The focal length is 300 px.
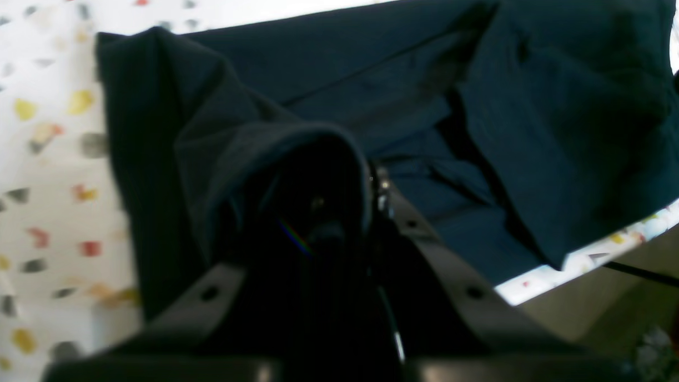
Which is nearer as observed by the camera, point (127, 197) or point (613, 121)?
point (127, 197)

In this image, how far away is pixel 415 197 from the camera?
0.696 feet

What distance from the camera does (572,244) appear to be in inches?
10.17

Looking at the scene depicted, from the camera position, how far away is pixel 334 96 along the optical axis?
20.0 cm

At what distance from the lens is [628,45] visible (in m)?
0.269

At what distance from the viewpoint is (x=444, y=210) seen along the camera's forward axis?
0.716 feet

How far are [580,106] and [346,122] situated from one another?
20.4cm

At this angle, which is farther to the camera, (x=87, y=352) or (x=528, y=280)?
(x=528, y=280)

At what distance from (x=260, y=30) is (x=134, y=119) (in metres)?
0.088

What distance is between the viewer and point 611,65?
0.870 feet

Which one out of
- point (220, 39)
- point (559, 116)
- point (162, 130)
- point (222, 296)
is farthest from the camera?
point (559, 116)

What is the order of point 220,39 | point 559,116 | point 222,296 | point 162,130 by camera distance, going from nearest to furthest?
point 222,296, point 162,130, point 220,39, point 559,116

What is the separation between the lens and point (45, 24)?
15.5 centimetres

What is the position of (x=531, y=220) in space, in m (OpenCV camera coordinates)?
(0.153, 0.024, 0.236)

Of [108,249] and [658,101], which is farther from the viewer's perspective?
[658,101]

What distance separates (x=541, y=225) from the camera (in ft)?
0.790

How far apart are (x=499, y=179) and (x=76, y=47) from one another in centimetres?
27.4

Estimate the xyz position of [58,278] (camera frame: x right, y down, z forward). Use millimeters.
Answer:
(-149, 47, 161)

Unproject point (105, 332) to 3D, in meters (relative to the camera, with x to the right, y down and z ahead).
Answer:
(-0.130, 0.079, 0.168)

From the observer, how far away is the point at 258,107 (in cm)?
15.2

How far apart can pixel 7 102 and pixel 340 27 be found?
18.4cm

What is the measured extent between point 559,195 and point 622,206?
0.085 m

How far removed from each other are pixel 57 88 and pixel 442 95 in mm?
222
